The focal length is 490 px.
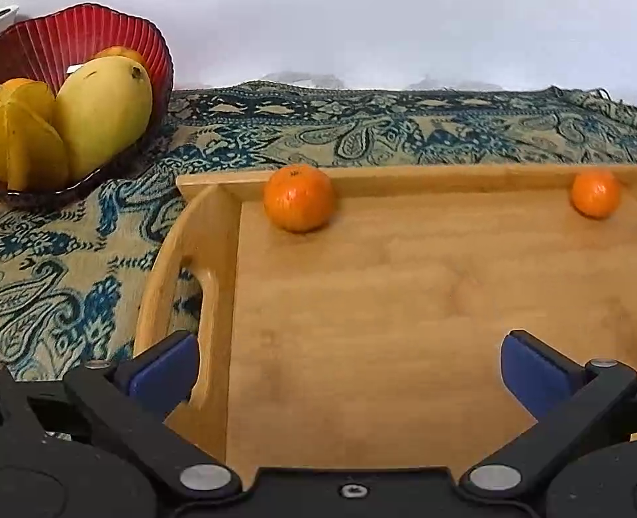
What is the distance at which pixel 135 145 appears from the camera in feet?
1.180

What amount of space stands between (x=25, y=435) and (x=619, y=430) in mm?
106

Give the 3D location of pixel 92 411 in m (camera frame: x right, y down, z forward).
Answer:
(-0.041, 0.028, 0.079)

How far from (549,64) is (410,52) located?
0.192 metres

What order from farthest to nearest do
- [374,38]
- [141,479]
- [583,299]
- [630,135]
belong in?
[374,38]
[630,135]
[583,299]
[141,479]

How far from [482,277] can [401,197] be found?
0.274 feet

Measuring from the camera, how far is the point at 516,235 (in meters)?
0.296

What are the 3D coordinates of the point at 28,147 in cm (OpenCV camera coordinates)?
(-20.7, -7.4, 30.1)

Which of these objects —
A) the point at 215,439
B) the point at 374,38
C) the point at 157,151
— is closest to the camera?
the point at 215,439

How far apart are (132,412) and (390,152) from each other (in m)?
0.346

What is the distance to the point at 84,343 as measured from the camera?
0.798 ft

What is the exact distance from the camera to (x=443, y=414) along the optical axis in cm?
20.9

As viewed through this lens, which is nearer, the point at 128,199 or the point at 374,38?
the point at 128,199

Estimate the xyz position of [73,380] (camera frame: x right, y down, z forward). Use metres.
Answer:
(-0.049, 0.025, 0.089)

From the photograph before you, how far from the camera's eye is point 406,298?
0.854 ft

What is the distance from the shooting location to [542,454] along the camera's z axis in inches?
2.58

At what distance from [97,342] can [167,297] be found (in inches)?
2.34

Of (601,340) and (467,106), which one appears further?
(467,106)

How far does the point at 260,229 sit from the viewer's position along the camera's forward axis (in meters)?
0.302

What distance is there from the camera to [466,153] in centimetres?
39.3

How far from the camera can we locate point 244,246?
292 mm

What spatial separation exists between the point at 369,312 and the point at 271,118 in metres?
0.250

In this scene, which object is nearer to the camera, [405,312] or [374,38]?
[405,312]
